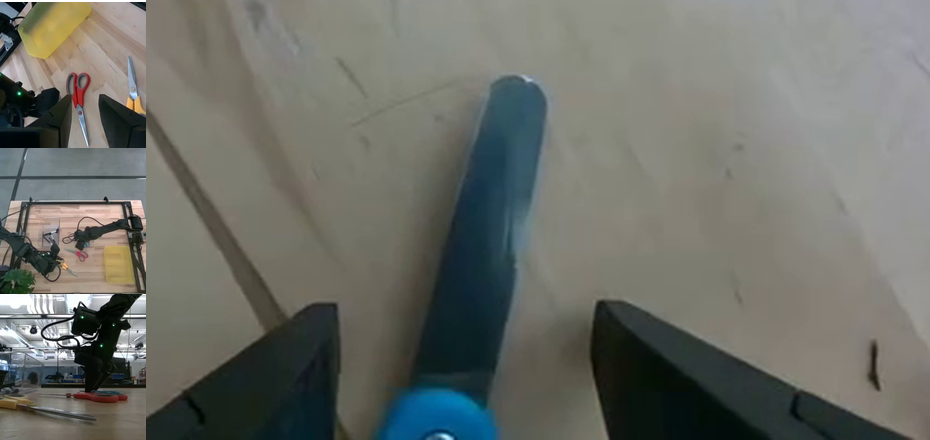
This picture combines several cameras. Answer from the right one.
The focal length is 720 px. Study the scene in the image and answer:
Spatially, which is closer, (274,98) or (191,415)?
(191,415)

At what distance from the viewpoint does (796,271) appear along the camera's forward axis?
11.7cm

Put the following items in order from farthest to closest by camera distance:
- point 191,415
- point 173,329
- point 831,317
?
point 831,317, point 173,329, point 191,415

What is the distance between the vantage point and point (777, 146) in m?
0.116

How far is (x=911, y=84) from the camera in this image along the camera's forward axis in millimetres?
120

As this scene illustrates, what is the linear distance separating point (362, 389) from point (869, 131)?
8.6 cm

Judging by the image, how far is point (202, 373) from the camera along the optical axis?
99mm

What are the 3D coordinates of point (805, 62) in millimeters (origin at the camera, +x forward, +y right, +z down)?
(117, 40, -24)

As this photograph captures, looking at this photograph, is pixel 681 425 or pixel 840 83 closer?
pixel 681 425

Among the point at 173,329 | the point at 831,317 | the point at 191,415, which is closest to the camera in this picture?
the point at 191,415

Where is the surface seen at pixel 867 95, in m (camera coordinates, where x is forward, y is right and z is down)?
(0.119, 0.049, -0.019)

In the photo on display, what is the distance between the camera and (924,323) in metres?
0.121

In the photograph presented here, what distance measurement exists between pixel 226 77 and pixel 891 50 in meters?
0.101

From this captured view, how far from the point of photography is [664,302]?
11.2cm

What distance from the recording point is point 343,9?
10.2 centimetres

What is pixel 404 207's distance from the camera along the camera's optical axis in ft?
0.343

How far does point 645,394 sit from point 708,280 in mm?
29

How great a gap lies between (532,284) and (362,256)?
2.5 centimetres

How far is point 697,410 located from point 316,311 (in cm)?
5.2

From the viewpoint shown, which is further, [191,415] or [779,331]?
[779,331]

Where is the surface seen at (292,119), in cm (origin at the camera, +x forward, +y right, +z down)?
(10.1, -3.6, -1.5)

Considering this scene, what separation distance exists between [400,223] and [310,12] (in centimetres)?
3.4

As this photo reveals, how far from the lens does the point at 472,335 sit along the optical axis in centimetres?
10.4
